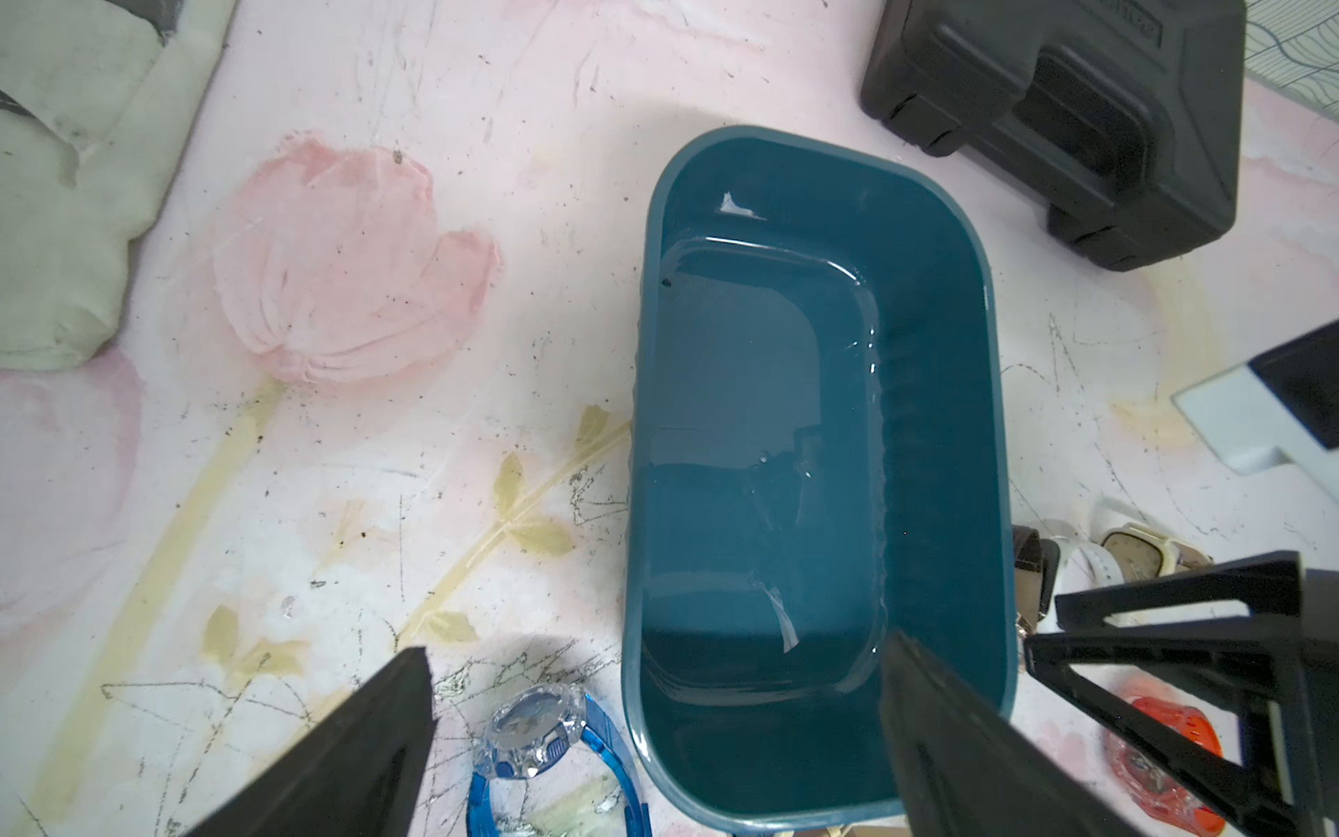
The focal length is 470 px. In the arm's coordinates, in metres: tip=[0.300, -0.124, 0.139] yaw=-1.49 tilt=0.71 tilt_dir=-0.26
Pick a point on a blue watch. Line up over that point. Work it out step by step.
Blue watch: pixel (551, 716)
Spot straight below the gripper: (584, 581)
Gap right in the image ≈ -0.015 m
Gap up in the image ≈ -0.043 m
Image right, in the arm's axes = (cos(yaw), sin(yaw)) = (cos(-1.49), sin(-1.49)) = (0.081, -0.997)
Image up, in the arm's axes = (-sin(yaw), cos(yaw)) = (0.997, 0.081)
Move = gap right × image right + gap up × image up = -0.015 × (0.081, -0.997) + (-0.043) × (0.997, 0.081) = (-0.044, 0.011) m
Target = tip + move = (0.300, -0.124) + (-0.044, 0.011) = (0.256, -0.113) m
Distance to move = √((-0.044)² + 0.011²) = 0.045 m
Lined up before the move (within 0.02 m)? 0.045 ≥ 0.02, so no
